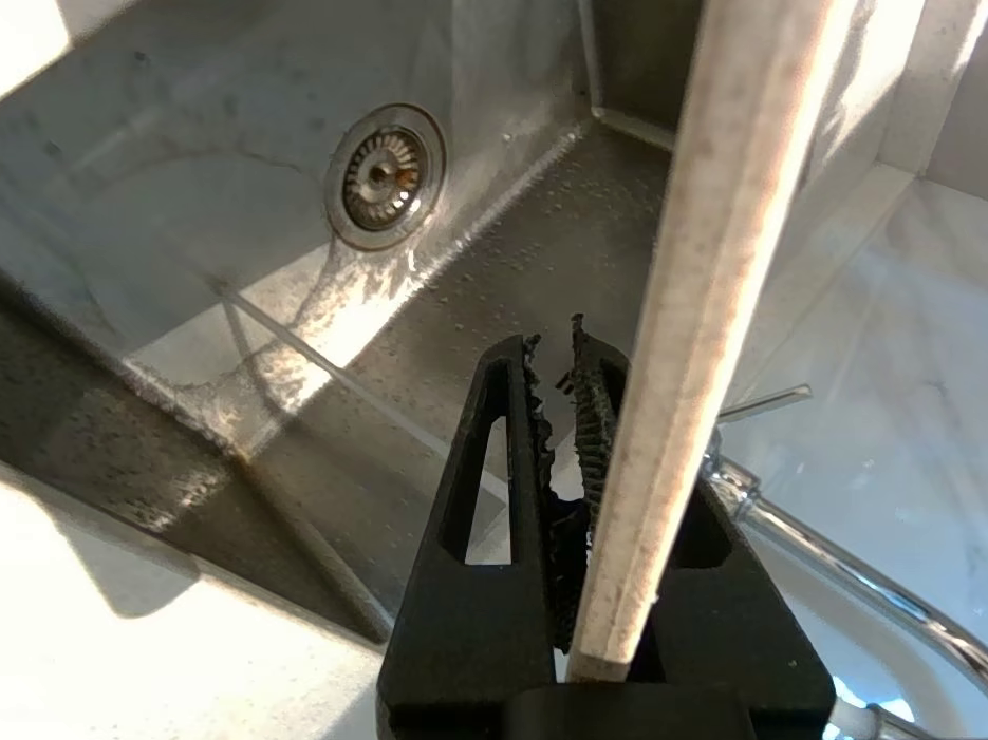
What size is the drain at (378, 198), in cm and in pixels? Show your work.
Physical span ≈ 11.6 cm
Endpoints: (362, 248), (409, 106)
Span in pixels = √((409 - 362)² + (248 - 106)²) = 150 px
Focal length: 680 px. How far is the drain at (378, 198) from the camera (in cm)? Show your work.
Depth = focal length × physical span / span in pixels = 680 × 11.6 / 150 = 52.6 cm
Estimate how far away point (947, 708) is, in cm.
46.9
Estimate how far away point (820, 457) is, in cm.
57.1
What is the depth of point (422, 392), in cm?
55.7
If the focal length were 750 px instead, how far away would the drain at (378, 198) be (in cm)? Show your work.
Depth = focal length × physical span / span in pixels = 750 × 11.6 / 150 = 58.0 cm
